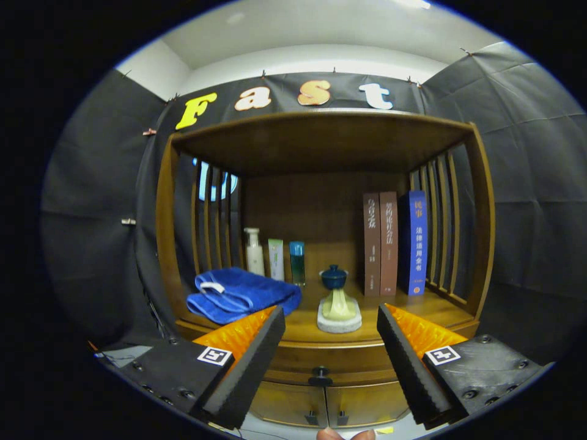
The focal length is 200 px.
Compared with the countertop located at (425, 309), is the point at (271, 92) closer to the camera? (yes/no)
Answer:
No
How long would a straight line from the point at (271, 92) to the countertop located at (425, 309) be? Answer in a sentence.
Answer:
The vector from the point at (271, 92) to the countertop located at (425, 309) has a length of 1.422 m.
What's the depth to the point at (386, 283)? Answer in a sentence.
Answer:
Relative to the camera, the point at (386, 283) sits at a depth of 0.392 m.
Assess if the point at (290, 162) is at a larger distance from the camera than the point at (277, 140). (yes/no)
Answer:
Yes
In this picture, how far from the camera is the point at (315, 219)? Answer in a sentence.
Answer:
From where the picture was taken, the point at (315, 219) is about 0.590 m away.
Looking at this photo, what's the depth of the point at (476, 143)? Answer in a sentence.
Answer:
The picture puts the point at (476, 143) at a depth of 0.201 m.
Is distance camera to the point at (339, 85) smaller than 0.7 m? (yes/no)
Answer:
No
